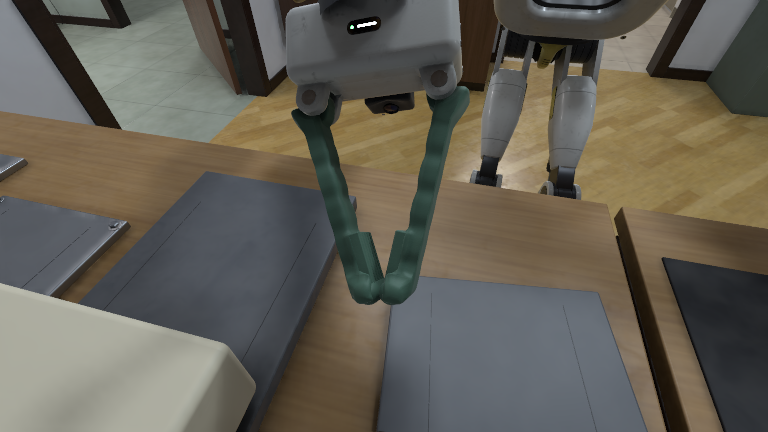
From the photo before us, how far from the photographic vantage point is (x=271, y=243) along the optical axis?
0.469 m

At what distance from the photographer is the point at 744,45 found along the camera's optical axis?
226.2 centimetres

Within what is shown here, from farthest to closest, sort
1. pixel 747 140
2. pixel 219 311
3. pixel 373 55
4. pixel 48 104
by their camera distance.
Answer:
pixel 747 140
pixel 48 104
pixel 219 311
pixel 373 55

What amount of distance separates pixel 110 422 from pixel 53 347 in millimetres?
85

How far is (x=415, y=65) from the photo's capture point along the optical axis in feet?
0.623

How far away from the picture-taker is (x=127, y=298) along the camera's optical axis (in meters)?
0.412

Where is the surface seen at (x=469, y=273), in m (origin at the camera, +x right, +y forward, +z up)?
(0.113, 0.468, -0.076)

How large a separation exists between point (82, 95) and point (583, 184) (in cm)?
221.6

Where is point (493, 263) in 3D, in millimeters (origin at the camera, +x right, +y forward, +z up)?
(149, 479, -64)

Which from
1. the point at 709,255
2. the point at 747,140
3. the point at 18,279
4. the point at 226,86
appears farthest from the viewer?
the point at 226,86

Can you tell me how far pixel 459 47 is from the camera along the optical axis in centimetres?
18.4

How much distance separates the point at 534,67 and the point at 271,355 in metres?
3.059

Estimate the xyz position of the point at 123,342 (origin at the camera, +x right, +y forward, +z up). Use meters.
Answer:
(-0.194, 0.262, -0.094)

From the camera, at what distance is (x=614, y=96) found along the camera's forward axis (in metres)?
2.450

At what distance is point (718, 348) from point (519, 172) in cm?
157.6

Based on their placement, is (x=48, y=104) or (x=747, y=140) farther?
(x=747, y=140)

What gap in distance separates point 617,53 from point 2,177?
3.762m

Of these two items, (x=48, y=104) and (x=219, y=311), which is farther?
(x=48, y=104)

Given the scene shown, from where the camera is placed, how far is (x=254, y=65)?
2.341 m

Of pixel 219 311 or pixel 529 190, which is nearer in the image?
pixel 219 311

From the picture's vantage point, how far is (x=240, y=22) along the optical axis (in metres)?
2.158

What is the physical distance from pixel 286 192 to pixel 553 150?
2.592ft

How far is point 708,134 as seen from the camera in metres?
2.111
